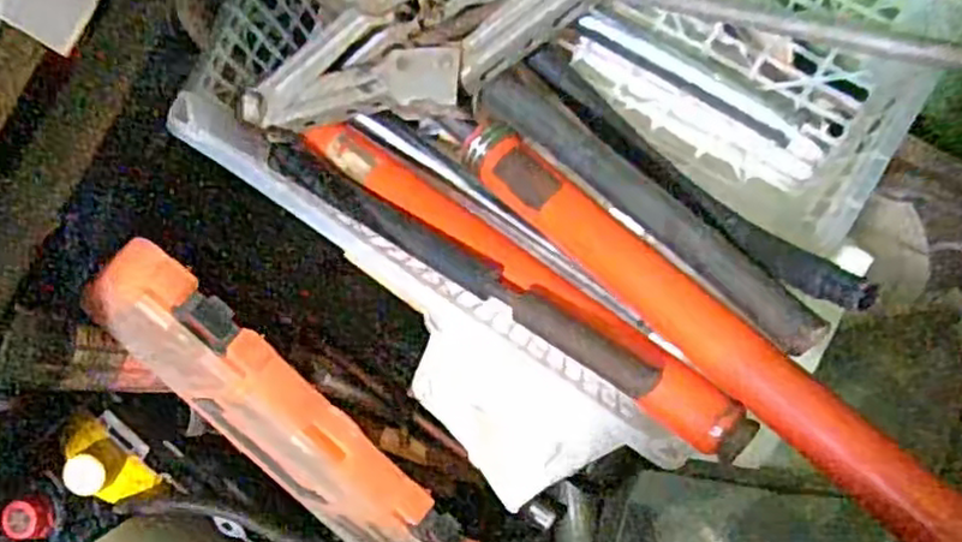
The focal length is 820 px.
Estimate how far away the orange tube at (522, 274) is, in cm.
56.0
